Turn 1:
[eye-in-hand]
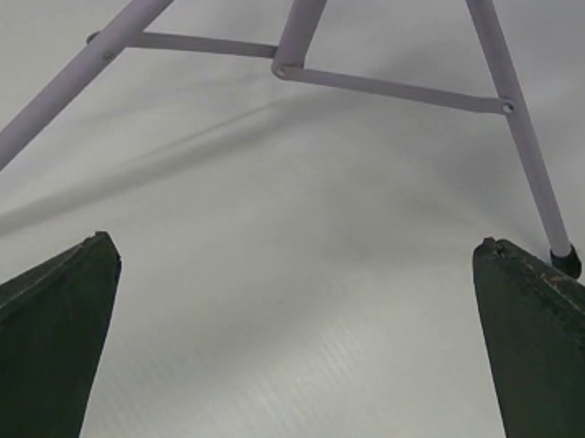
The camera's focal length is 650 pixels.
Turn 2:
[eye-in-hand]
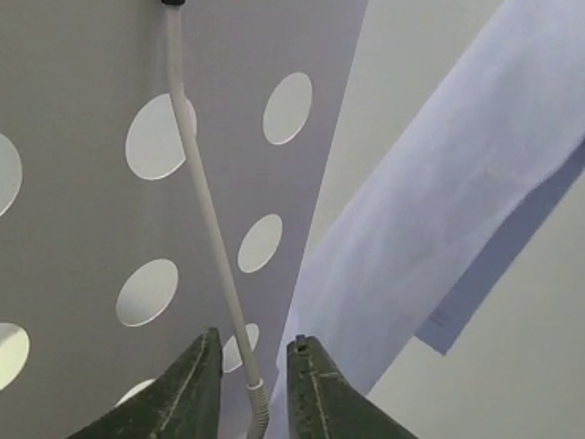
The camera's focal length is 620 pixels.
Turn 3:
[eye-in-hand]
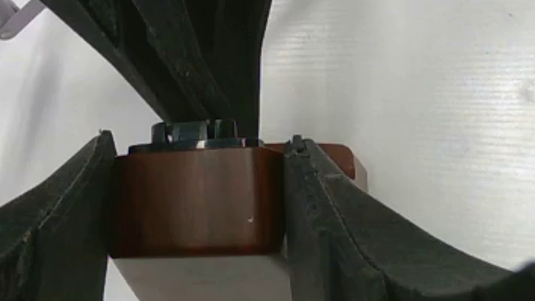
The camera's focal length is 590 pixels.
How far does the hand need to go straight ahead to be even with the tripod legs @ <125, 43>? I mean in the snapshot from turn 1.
about 169 millimeters
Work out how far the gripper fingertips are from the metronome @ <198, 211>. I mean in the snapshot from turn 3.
about 22 millimeters
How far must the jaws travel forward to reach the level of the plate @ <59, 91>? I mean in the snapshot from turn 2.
about 16 millimeters
